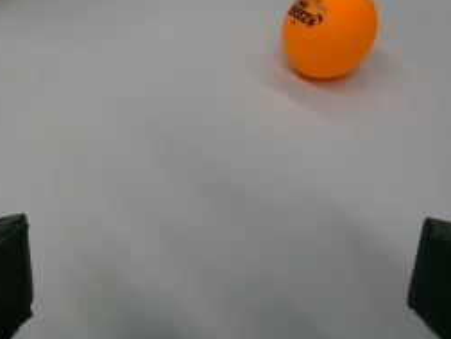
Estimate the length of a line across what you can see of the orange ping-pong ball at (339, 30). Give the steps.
Real size ≈ 3.7 cm
Edge pixels: (283, 30), (376, 30)
Apparent size = 376 - 283 = 93 px
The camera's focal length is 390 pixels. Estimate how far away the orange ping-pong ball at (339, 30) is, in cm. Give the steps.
Depth = focal length · real size / apparent size = 390 · 3.7 / 93 = 15.5 cm
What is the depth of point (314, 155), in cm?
15.8
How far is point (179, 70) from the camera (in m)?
0.19
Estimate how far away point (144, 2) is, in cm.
22.7
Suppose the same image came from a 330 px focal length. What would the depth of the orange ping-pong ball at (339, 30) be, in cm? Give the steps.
Depth = focal length · real size / apparent size = 330 · 3.7 / 93 = 13.1 cm
